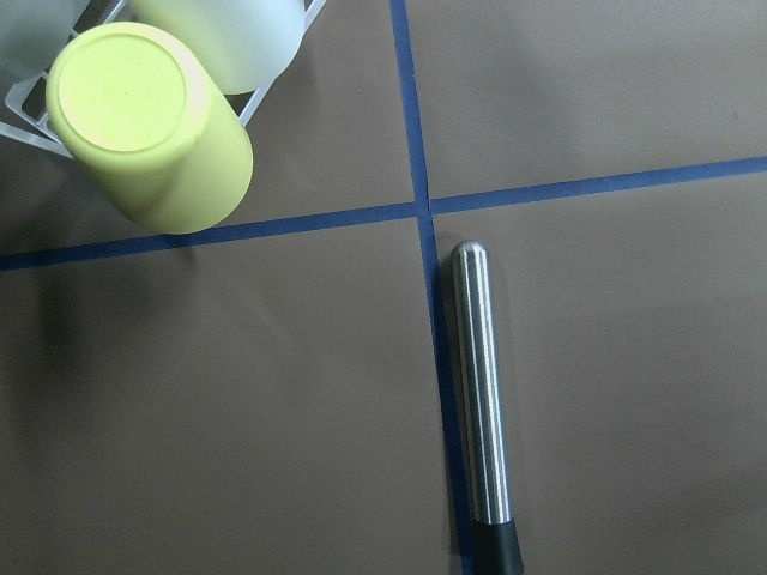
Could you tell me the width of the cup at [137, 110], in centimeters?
5.6 centimeters

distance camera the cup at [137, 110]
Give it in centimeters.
20.0 centimeters

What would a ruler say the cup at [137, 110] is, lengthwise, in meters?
0.095 meters

